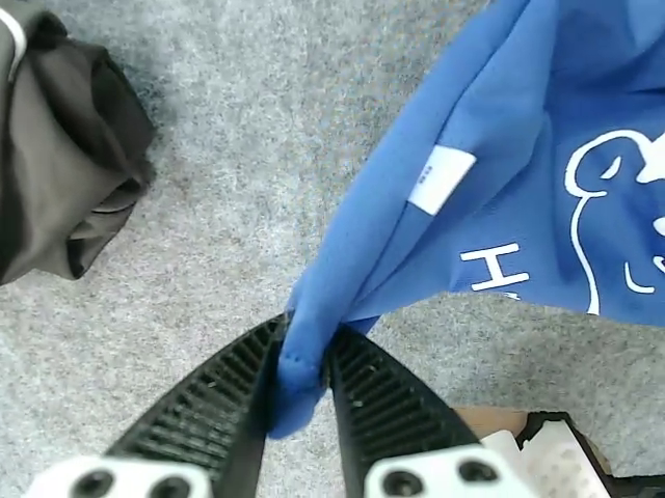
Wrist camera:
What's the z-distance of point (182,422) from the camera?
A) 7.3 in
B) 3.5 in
B)
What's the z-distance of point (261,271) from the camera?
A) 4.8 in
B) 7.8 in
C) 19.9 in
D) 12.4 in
B)
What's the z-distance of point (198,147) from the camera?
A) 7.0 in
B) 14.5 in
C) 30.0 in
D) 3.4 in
A)
